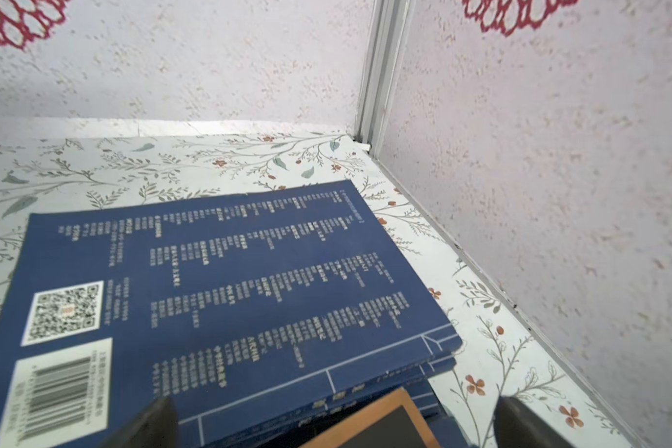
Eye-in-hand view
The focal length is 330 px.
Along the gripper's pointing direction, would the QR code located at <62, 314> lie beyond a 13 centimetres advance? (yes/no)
No
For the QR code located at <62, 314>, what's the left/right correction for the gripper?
Close to 125 millimetres to the left.
